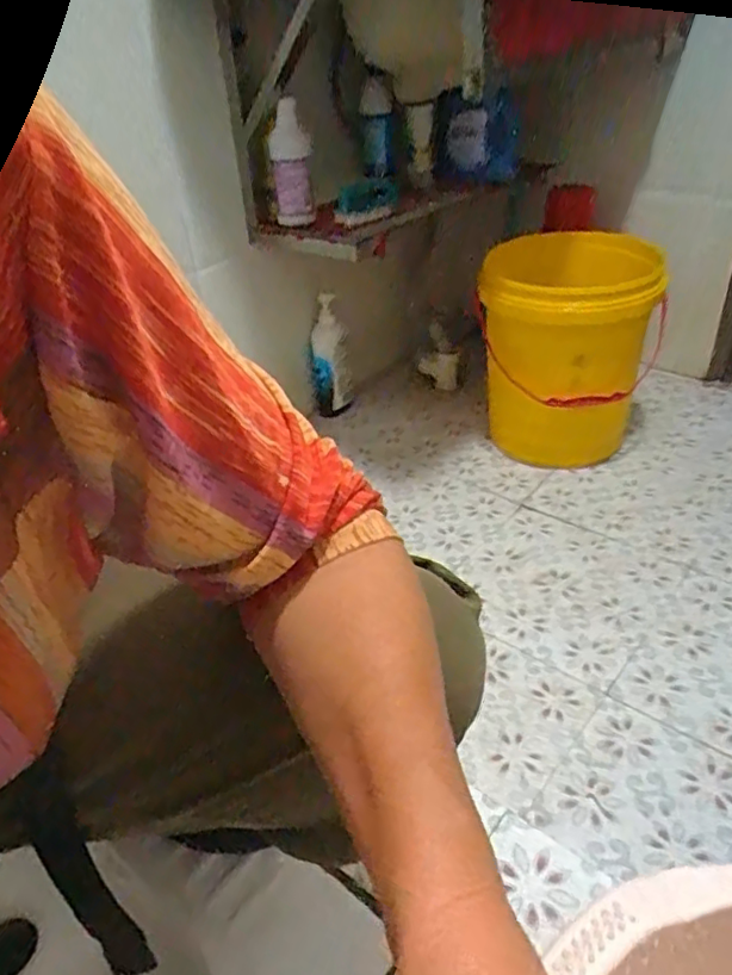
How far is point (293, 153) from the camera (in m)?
1.141
